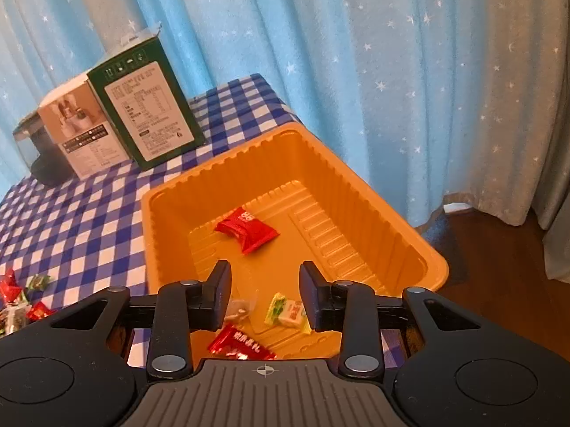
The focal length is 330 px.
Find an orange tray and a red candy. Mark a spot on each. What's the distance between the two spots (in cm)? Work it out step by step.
Orange tray: at (330, 219), depth ≈ 35.3 cm
Red candy: at (242, 226), depth ≈ 34.9 cm
Offset in the image plane ≈ 9.5 cm
Depth offset = 35.3 - 34.9 = 0.4 cm
Straight-line distance = √(offset in the image plane² + depth offset²) = √(9.5² + 0.4²) = 9.5 cm
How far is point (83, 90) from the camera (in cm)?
51.8
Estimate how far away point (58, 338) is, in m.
0.058
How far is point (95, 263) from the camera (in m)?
0.414
